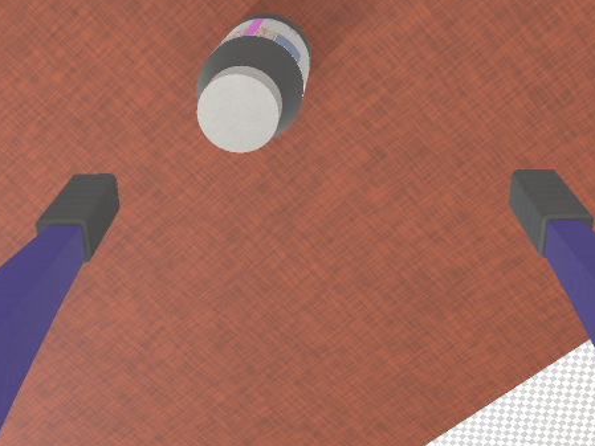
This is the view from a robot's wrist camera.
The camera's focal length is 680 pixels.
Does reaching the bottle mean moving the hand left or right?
left

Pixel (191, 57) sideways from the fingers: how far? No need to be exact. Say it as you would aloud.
six centimetres to the left

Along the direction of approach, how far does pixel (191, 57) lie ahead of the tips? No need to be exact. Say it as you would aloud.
twenty-one centimetres

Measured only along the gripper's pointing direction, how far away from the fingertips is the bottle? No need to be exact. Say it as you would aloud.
eleven centimetres

